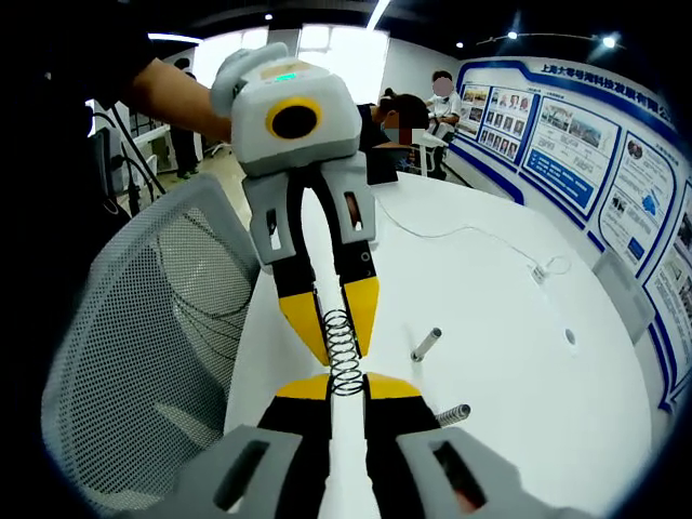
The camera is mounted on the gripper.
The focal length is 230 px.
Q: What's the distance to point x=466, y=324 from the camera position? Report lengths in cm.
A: 29.9cm or so.
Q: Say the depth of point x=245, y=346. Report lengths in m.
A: Maybe 0.234m.
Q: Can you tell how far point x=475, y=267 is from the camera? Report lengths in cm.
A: 40.6cm or so.
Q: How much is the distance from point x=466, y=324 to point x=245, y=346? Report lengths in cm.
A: It's about 30.0cm.
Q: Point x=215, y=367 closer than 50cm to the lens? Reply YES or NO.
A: YES.
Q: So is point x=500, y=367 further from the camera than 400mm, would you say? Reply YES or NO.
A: NO.
